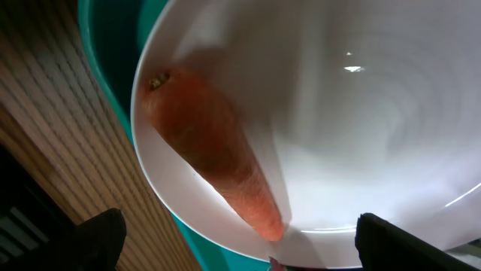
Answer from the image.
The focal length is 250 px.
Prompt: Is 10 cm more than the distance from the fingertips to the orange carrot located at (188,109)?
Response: yes

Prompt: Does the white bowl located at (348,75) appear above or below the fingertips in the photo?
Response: above

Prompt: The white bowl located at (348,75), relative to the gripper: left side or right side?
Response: right

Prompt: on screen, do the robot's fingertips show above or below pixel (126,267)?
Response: above

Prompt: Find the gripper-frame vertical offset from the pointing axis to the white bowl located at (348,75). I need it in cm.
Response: 5.0 cm up

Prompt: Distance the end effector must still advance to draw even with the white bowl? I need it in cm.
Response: roughly 3.1 cm

